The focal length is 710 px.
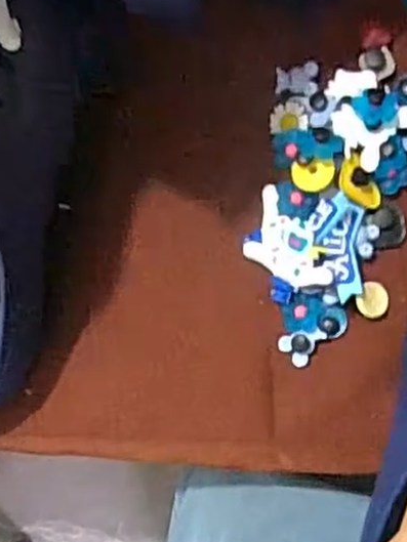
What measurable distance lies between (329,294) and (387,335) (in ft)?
0.14

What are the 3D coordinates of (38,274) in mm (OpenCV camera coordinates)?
(-91, 4, 420)

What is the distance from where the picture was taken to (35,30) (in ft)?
1.26

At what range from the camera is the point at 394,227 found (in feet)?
1.34

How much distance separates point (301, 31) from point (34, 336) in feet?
0.79

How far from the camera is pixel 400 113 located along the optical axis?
406 mm

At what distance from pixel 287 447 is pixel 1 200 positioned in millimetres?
204

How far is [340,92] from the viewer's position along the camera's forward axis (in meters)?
0.42

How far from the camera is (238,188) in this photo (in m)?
0.46

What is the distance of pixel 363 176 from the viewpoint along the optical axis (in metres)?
0.40

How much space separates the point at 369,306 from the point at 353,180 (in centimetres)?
7.2

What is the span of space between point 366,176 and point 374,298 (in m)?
0.07

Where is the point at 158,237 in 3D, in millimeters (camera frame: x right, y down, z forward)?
(-26, -19, 441)

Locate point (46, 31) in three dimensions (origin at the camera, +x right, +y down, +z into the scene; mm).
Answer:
(-75, -117, 389)

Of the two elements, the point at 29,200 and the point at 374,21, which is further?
the point at 374,21

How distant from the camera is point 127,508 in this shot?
1.08m

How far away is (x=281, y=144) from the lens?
427 millimetres

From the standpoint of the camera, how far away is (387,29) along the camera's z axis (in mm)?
439

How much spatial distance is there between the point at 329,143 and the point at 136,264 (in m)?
0.14
